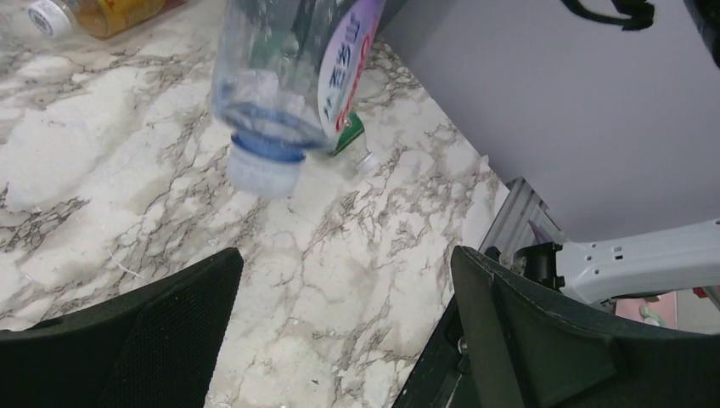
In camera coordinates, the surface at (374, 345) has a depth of 44.3 cm.
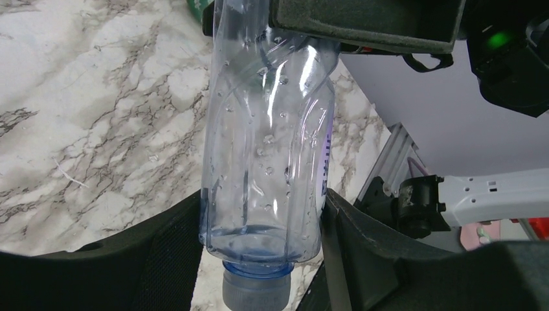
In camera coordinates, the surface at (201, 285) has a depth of 32.0 cm.
